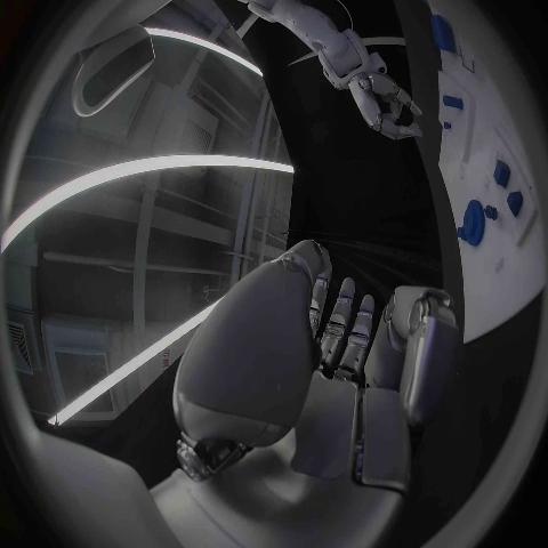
what depth is the surface at (196, 127) at
Report lengths in feet. Estimated at 5.8 ft.
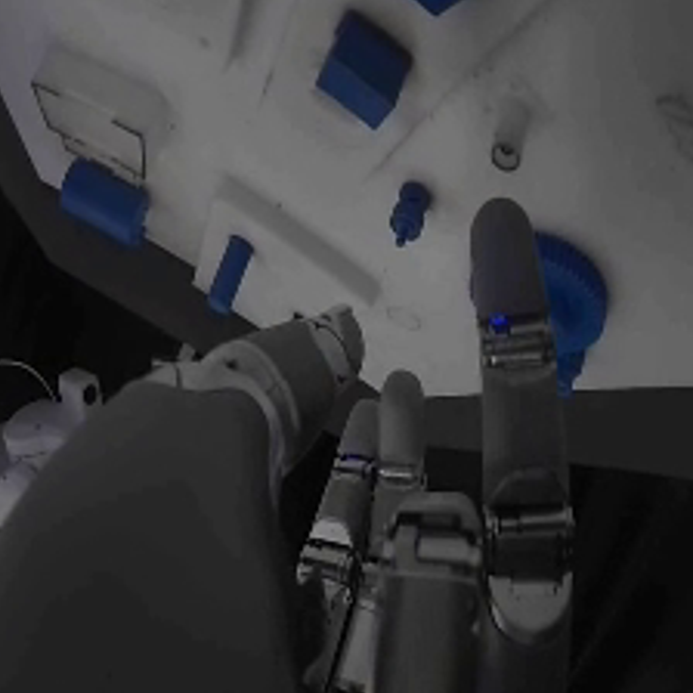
what depth is the surface at (301, 162) at
Report lengths in feet. Estimated at 0.6 ft.
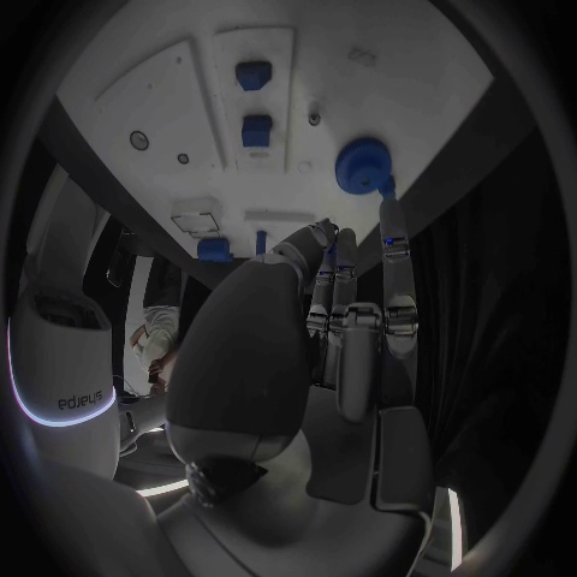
what depth is the surface at (343, 185) at
Report lengths in feet. Estimated at 0.5 ft.
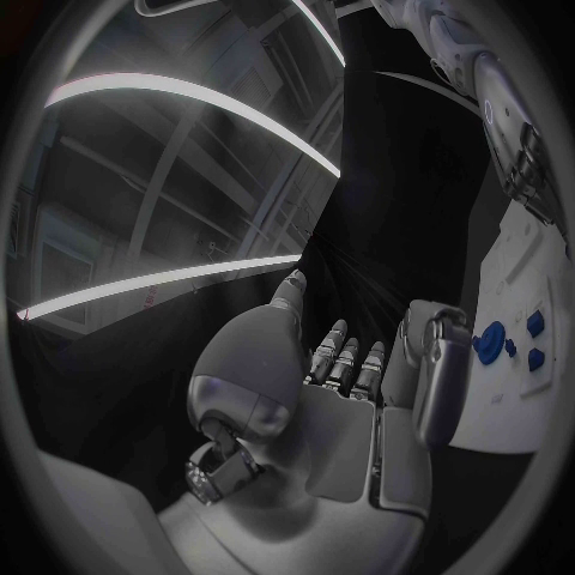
what depth is the surface at (228, 149) at
Report lengths in feet. Estimated at 5.9 ft.
